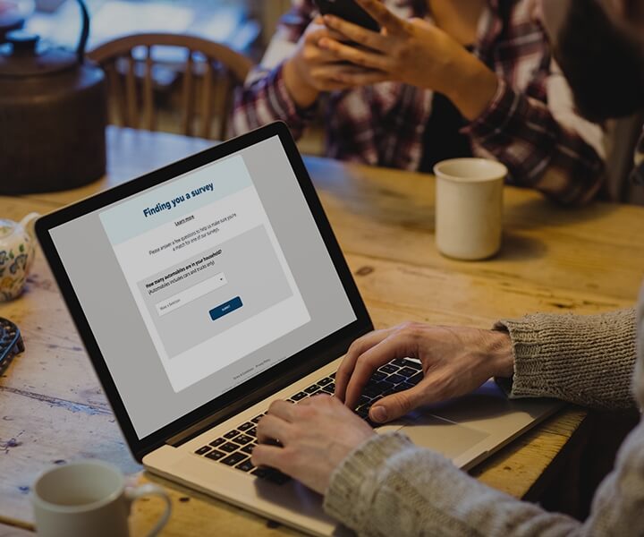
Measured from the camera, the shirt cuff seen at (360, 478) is 50 in away.
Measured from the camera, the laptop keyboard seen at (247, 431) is 55 in away.
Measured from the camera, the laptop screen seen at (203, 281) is 57 in away.
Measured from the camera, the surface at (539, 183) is 79 in away.
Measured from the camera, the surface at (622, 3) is 46 in away.
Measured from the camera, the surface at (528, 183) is 80 in away.
